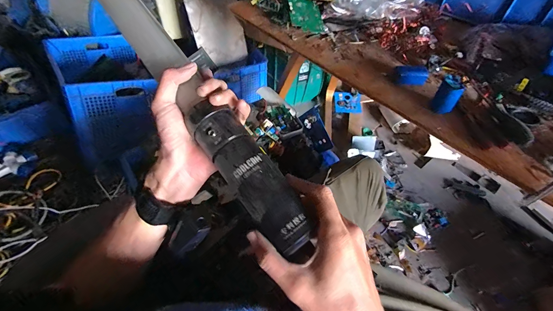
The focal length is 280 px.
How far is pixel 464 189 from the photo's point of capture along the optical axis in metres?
1.370

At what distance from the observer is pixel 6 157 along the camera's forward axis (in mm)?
1220

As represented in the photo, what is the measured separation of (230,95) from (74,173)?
1.231m

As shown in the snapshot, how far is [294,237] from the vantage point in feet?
0.818

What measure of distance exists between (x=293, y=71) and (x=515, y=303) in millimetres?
1224

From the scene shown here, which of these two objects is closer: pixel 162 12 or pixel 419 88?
pixel 419 88

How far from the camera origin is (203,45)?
1344mm

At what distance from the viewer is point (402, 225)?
1202 mm

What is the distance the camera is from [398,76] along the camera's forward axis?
64.8 centimetres

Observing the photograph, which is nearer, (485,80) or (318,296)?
(318,296)

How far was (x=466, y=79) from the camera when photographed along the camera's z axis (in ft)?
2.245

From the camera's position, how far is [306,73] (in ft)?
5.113

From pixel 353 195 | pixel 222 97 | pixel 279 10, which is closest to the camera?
pixel 222 97

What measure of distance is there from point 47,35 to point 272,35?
1459mm

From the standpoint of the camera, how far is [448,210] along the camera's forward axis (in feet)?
4.209

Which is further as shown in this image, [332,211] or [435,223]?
[435,223]

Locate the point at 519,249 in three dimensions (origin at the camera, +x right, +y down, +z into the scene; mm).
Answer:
(1058, 407, 1173)

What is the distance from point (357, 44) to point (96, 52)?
1.439 metres

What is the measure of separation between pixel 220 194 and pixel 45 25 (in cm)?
155.7

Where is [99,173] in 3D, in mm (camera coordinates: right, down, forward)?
(-770, 78, 1219)

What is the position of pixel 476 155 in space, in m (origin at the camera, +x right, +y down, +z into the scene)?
(0.391, -0.001, 0.529)

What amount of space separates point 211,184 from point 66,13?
141.3cm

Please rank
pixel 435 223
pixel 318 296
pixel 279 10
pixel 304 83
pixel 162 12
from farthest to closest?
pixel 304 83 → pixel 162 12 → pixel 435 223 → pixel 279 10 → pixel 318 296
